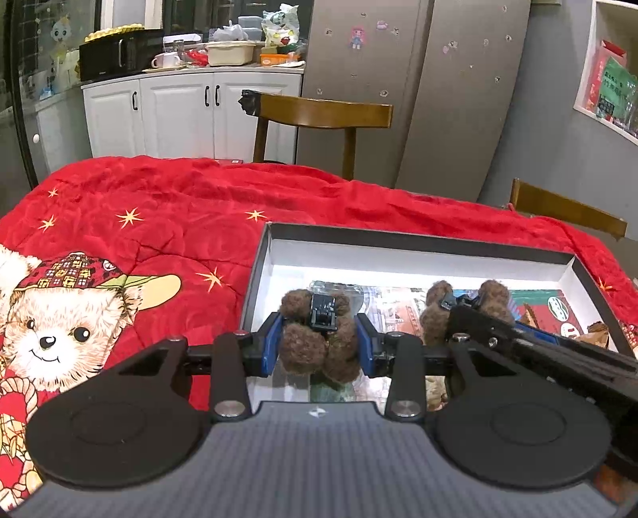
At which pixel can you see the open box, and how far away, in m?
(418,251), 0.227 m

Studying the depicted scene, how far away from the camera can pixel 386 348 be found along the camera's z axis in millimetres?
106

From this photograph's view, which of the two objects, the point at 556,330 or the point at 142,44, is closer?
the point at 556,330

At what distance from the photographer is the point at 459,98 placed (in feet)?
3.412

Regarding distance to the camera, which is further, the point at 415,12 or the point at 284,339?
the point at 415,12

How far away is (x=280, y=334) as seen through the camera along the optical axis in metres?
0.131

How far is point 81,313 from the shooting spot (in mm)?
171

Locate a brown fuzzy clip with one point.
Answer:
(319, 339)

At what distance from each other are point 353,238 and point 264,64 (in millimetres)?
1555

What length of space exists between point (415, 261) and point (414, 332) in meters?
0.061

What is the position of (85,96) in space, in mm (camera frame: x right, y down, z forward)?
(-1416, -937, 1202)

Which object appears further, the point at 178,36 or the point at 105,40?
the point at 178,36

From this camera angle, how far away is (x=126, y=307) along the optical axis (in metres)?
0.187

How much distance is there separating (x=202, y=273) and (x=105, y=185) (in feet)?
0.711

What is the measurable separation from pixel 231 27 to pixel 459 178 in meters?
1.389

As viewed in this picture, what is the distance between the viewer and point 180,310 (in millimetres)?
194

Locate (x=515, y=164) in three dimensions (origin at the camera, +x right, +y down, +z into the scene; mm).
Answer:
(906, -400, 1126)

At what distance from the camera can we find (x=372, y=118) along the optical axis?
0.811 m

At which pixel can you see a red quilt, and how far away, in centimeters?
[159, 207], 28.2 centimeters

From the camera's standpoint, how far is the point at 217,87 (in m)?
1.313
